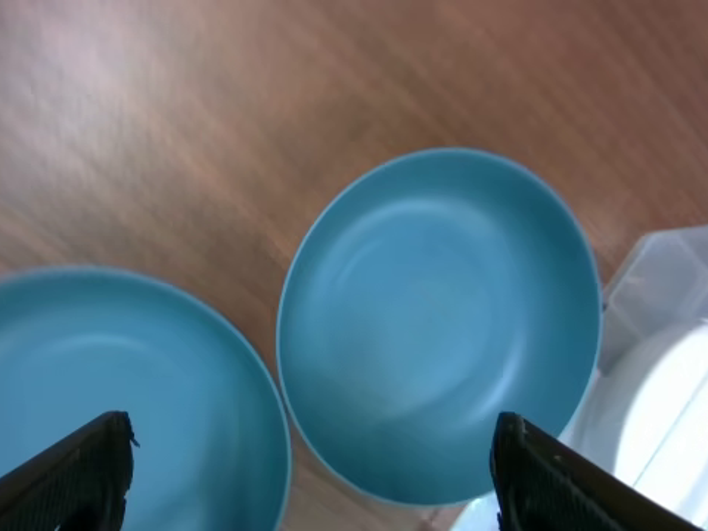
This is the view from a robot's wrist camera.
### If we only count the gripper's forward direction, how far is the light blue bowl at 440,316 from the fingertips?
19.2 centimetres

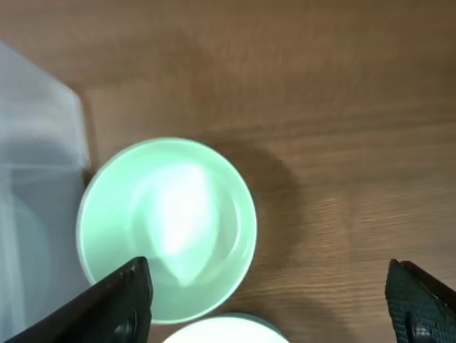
### If we only count the gripper's forward direction, how far is the container at 9,129 from the fingertips?
10.6 centimetres

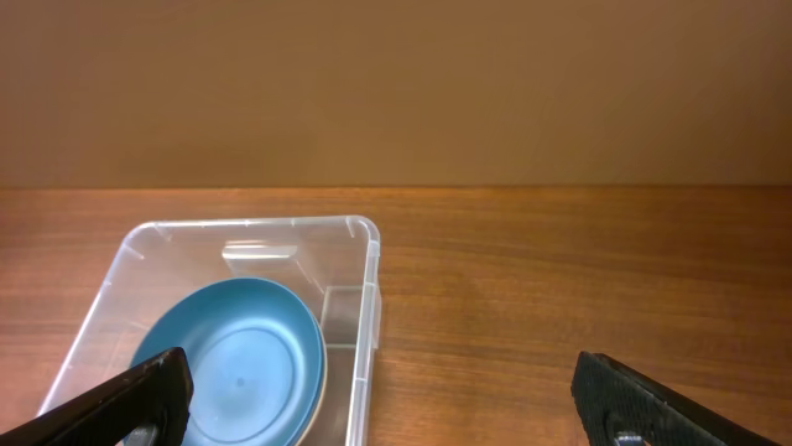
### If we only count the gripper's forward direction, how far is the light blue bowl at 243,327 from the fingertips?
28.4 centimetres

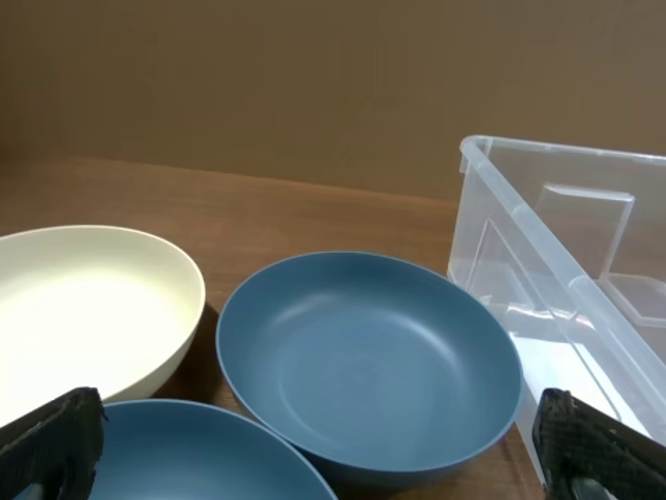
### If we only count the gripper's forward direction, how far is the light blue bowl at 371,363 from the fingertips?
19.7 centimetres

